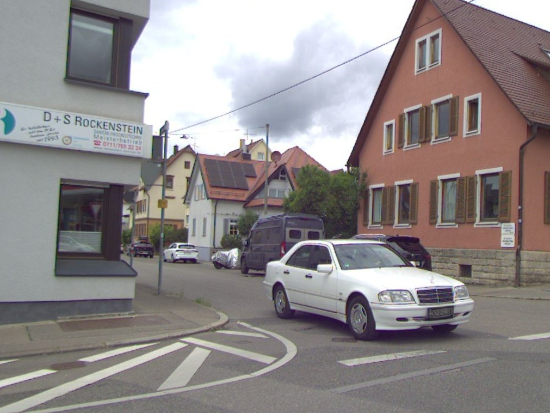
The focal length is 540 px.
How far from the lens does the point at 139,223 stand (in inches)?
2868

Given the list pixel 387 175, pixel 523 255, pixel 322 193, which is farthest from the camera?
pixel 322 193

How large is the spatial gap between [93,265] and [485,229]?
12137 millimetres

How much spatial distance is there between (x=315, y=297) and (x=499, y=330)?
2.85 meters

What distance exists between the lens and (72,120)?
9337mm

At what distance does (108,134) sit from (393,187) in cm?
1402

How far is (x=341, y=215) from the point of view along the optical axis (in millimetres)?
25304

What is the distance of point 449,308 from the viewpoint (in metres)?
7.48

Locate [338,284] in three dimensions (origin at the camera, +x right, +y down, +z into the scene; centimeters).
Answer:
(97, 113, 800)

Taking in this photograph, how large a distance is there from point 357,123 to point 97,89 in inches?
586

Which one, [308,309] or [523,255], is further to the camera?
[523,255]

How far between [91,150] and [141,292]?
4985 mm

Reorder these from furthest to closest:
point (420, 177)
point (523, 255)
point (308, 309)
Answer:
point (420, 177)
point (523, 255)
point (308, 309)

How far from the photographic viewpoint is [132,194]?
59.0 ft

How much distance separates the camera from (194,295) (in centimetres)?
1444

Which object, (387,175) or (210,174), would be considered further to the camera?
(210,174)

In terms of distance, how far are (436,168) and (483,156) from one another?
2224 mm

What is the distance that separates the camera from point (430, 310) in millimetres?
7192

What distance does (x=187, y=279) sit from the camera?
2010 cm

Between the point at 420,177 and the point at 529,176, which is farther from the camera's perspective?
the point at 420,177

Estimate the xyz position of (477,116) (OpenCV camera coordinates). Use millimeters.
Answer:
(6628, -2795, 17320)

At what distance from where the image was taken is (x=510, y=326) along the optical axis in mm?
8306

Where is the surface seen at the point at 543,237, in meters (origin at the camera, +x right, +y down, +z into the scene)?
(8.20, 0.90, 16.01)
